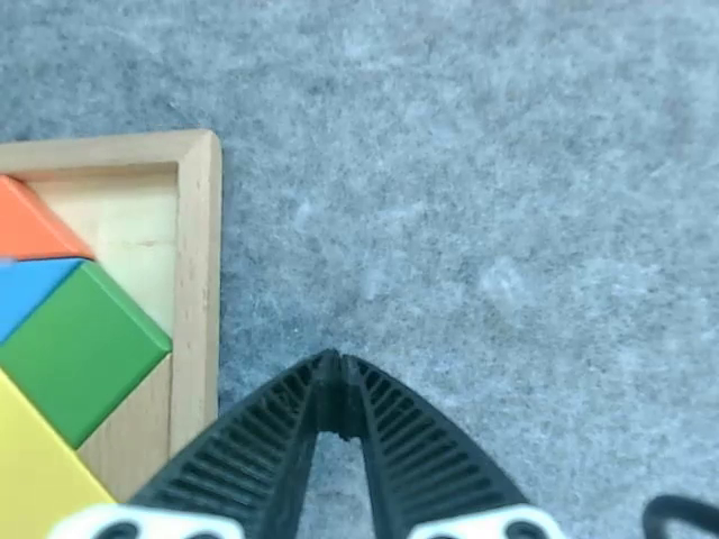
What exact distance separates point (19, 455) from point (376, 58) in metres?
0.145

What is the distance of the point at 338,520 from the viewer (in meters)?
0.131

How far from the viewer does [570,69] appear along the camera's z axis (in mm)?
145

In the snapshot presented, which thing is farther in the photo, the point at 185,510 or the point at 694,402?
the point at 694,402

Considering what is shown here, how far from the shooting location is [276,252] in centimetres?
14.3

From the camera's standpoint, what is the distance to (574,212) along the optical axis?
0.138 metres

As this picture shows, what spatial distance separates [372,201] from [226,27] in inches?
2.84

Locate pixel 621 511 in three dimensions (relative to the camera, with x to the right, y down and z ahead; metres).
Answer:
(0.062, 0.060, 0.126)

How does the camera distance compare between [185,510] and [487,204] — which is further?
[487,204]

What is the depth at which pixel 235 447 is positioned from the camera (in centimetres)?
8.8

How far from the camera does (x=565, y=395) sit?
0.131m

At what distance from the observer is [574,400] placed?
0.131m

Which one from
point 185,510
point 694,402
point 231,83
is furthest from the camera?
point 231,83

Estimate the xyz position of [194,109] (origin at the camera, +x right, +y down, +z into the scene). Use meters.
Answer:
(-0.053, -0.048, 0.152)

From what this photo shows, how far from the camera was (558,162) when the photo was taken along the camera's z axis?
0.461 ft

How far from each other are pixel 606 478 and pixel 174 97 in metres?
0.160

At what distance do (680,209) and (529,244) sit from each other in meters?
0.040

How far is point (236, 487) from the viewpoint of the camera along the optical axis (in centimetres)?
8.1

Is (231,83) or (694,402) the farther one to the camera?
(231,83)

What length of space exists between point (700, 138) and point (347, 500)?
135 mm

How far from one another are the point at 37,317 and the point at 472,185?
12.3 cm

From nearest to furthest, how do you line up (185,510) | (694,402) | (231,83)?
(185,510) < (694,402) < (231,83)

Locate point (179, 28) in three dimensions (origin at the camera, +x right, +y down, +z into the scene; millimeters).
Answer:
(-60, -75, 158)
